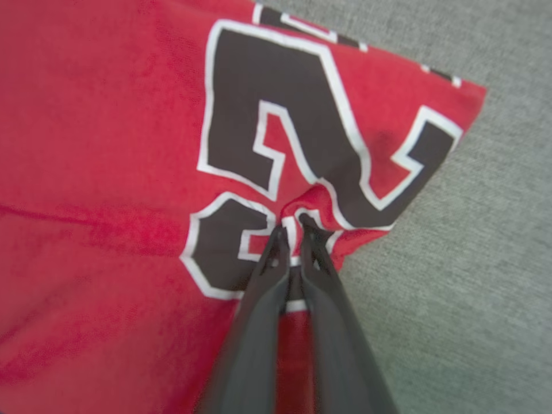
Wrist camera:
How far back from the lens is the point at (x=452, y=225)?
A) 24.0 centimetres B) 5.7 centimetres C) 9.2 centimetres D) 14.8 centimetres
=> C) 9.2 centimetres
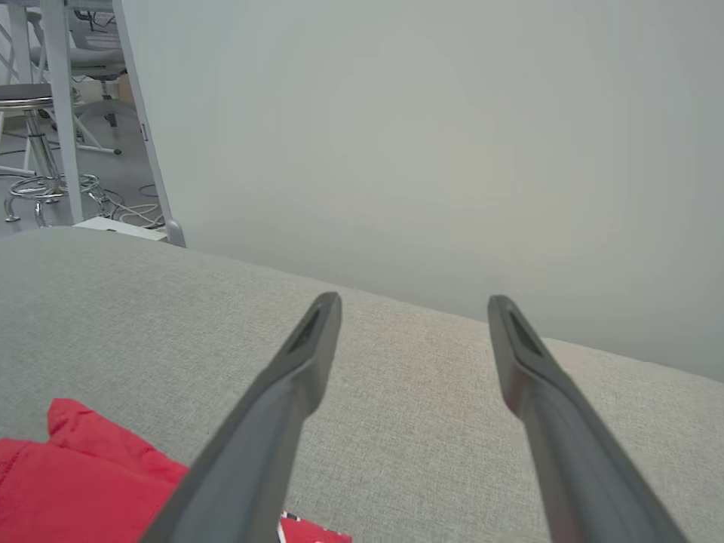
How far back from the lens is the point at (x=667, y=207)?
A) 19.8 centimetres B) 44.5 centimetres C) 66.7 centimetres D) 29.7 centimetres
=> B) 44.5 centimetres
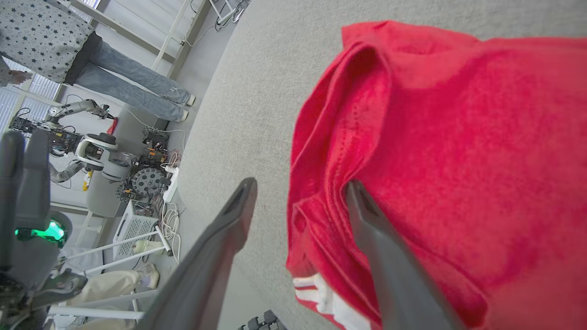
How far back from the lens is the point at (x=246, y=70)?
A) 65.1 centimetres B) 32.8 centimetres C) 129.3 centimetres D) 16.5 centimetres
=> B) 32.8 centimetres
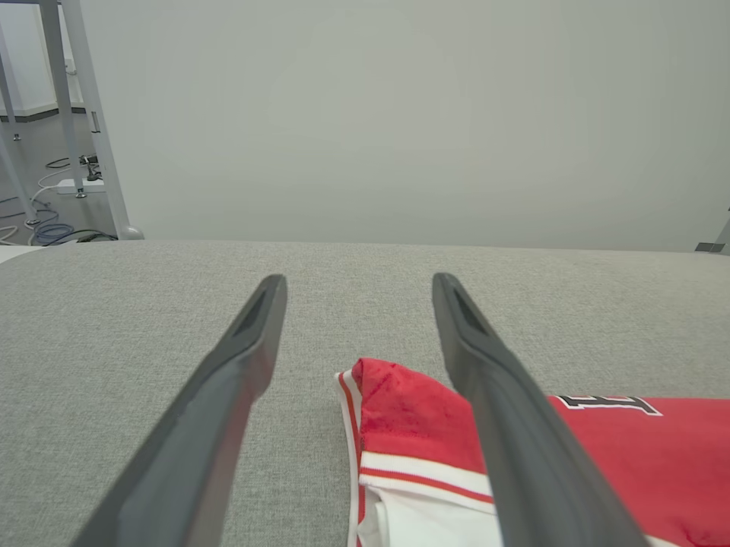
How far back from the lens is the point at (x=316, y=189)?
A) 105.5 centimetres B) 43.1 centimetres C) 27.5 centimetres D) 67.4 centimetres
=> D) 67.4 centimetres
